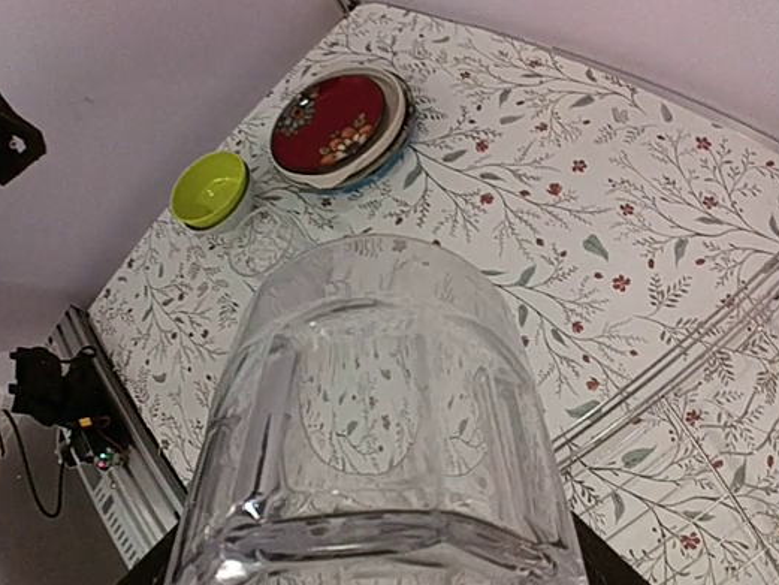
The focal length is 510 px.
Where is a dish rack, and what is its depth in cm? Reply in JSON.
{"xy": [709, 472], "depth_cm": 34.1}
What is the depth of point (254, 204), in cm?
67.7
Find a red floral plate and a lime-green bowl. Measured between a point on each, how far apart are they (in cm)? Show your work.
Red floral plate: at (328, 124), depth ≈ 61.9 cm
Lime-green bowl: at (211, 187), depth ≈ 66.0 cm
Difference across the image ≈ 17.6 cm
Depth difference = 66.0 - 61.9 = 4.1 cm
Total distance = √(difference across the image² + depth difference²) = √(17.6² + 4.1²) = 18.1 cm
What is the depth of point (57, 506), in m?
0.611
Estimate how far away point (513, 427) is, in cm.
7.7
